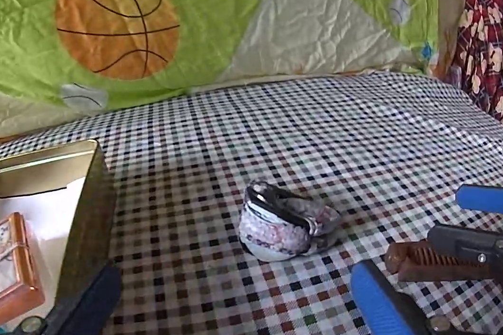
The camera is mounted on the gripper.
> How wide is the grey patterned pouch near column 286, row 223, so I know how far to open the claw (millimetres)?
About 45 millimetres.
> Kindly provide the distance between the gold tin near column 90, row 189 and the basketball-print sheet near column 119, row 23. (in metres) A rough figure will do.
Somewhere around 0.23 metres.
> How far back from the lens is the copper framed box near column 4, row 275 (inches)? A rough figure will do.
It's 5 inches away.
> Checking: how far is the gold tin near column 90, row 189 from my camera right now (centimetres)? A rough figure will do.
The camera is 18 centimetres from the gold tin near column 90, row 189.
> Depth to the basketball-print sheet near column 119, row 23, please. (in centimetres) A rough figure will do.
I'd estimate 30 centimetres.
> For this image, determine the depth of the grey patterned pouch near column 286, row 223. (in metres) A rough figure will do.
Maybe 0.17 metres.
